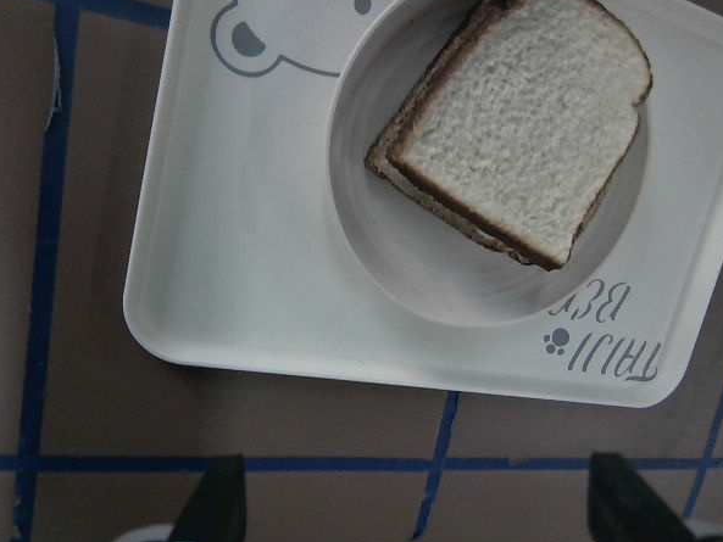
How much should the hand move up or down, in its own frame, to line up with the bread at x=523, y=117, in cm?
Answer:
Up: 11.7 cm.
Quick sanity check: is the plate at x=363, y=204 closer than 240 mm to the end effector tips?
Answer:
Yes.
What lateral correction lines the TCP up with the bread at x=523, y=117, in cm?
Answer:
Right: 6.4 cm.
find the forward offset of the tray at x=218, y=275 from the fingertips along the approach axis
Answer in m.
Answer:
0.150 m.
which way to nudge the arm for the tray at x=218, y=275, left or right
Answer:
Left.
